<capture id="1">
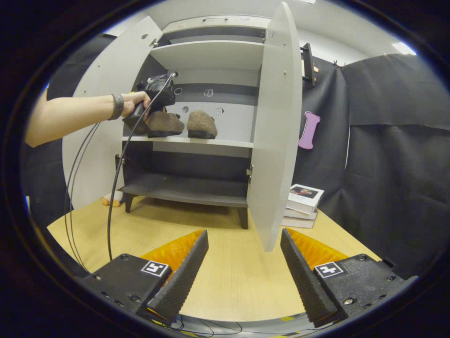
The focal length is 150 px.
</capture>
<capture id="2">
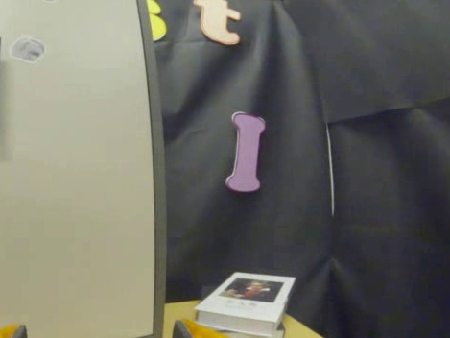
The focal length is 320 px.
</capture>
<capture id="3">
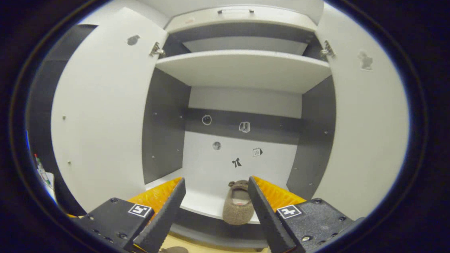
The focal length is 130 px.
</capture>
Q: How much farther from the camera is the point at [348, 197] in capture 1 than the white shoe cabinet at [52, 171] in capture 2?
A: 50.1 cm
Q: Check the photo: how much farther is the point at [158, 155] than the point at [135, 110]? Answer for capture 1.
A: 45.7 cm
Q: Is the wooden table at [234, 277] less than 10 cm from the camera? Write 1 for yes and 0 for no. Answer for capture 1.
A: 0
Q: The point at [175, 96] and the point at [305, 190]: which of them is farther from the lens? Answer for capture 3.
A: the point at [175, 96]
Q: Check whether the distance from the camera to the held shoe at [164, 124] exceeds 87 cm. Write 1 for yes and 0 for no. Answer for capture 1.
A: 0
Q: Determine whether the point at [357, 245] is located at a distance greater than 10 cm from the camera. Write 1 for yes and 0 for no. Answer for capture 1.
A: 1
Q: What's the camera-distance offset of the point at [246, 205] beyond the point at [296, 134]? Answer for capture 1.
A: 26.6 cm
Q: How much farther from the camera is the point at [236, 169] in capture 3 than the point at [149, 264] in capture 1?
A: 42.9 cm
